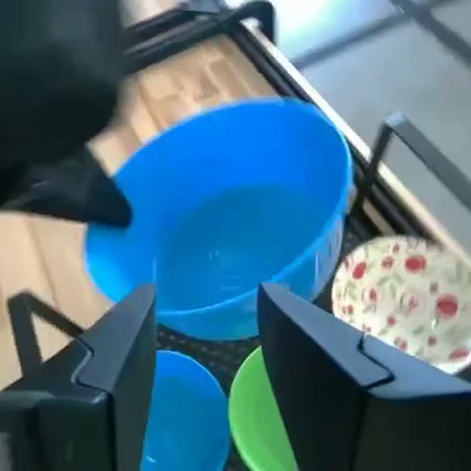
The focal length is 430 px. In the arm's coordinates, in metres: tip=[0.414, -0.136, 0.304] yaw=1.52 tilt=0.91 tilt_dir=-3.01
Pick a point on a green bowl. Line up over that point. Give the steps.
Green bowl: pixel (250, 408)
Spot straight below the gripper: (266, 430)
Offset right in the picture: about -0.011 m
Offset up in the picture: about 0.015 m
Picture right, in the arm's axes = (cos(yaw), sin(yaw)) = (cos(1.52), sin(1.52)) = (0.051, 0.999)
Picture up, in the arm's axes = (-sin(yaw), cos(yaw)) = (-0.999, 0.051)
Move = offset right * picture right + offset up * picture up = -0.011 * (0.051, 0.999) + 0.015 * (-0.999, 0.051) = (-0.016, -0.010) m
New position = tip + move = (0.414, -0.136) + (-0.016, -0.010) = (0.398, -0.146) m
Length of the move = sqrt((-0.016)^2 + (-0.010)^2) = 0.019 m
Lined up already (within 0.02 m)? 0.019 < 0.02, so yes
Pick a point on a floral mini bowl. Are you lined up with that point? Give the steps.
Floral mini bowl: pixel (410, 300)
Spot straight below the gripper: (266, 430)
Offset right in the picture: about 0.139 m
Offset up in the picture: about 0.105 m
Picture right, in the arm's axes = (cos(yaw), sin(yaw)) = (cos(1.52), sin(1.52)) = (0.051, 0.999)
Picture up, in the arm's axes = (-sin(yaw), cos(yaw)) = (-0.999, 0.051)
Move = offset right * picture right + offset up * picture up = 0.139 * (0.051, 0.999) + 0.105 * (-0.999, 0.051) = (-0.098, 0.144) m
New position = tip + move = (0.414, -0.136) + (-0.098, 0.144) = (0.316, 0.008) m
Length of the move = sqrt((-0.098)^2 + 0.144^2) = 0.174 m
Lined up (within 0.02 m)? 0.174 >= 0.02, so no
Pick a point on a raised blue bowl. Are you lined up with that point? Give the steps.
Raised blue bowl: pixel (217, 249)
Spot straight below the gripper: (266, 430)
Offset right in the picture: about -0.009 m
Offset up in the picture: about 0.064 m
Picture right, in the arm's axes = (cos(yaw), sin(yaw)) = (cos(1.52), sin(1.52)) = (0.051, 0.999)
Picture up, in the arm's axes = (-sin(yaw), cos(yaw)) = (-0.999, 0.051)
Move = offset right * picture right + offset up * picture up = -0.009 * (0.051, 0.999) + 0.064 * (-0.999, 0.051) = (-0.064, -0.006) m
New position = tip + move = (0.414, -0.136) + (-0.064, -0.006) = (0.350, -0.142) m
Length of the move = sqrt((-0.064)^2 + (-0.006)^2) = 0.064 m
Lined up (within 0.02 m)? 0.064 >= 0.02, so no
